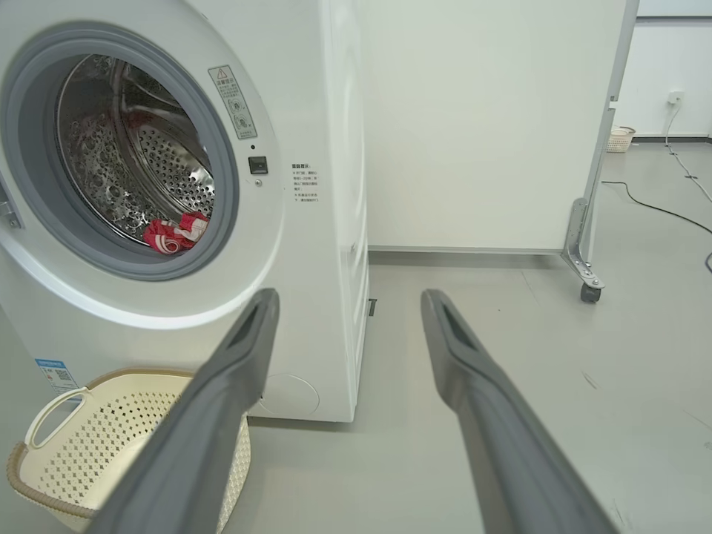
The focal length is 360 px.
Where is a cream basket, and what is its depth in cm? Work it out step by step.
Position in the image: (67, 469)
Opposite edges: (38, 503), (134, 369)
Apparent span = sqrt((134 - 38)^2 + (503 - 369)^2) = 165 px
Real span: about 23.0 cm
Distance = focal length * real span / apparent span = 360 * 23.0 / 165 = 50.2 cm
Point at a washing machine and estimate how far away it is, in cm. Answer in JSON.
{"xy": [219, 76], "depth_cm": 39.8}
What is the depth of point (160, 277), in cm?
54.0
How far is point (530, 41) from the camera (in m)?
0.809
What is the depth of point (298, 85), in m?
0.377
